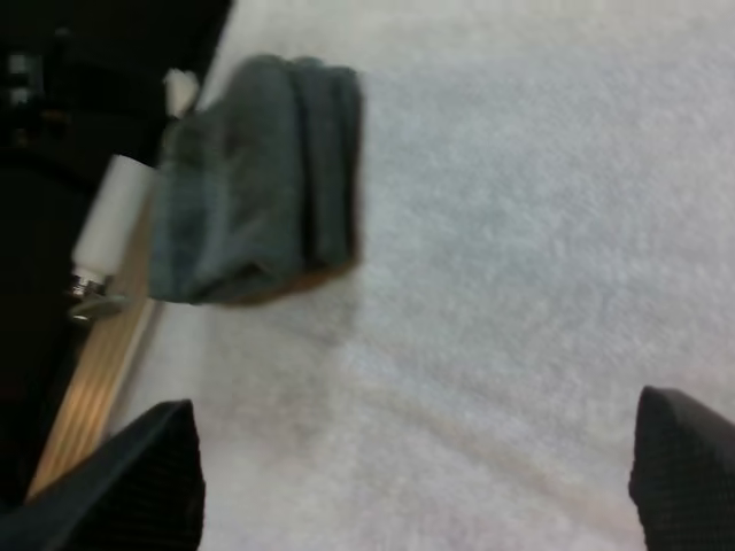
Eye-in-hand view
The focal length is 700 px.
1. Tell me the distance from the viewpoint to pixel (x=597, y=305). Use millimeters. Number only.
356
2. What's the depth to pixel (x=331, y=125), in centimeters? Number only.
47.4
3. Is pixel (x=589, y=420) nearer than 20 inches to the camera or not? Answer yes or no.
yes
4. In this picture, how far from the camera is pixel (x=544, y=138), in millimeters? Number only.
411
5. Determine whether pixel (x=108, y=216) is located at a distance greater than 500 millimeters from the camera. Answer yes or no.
yes
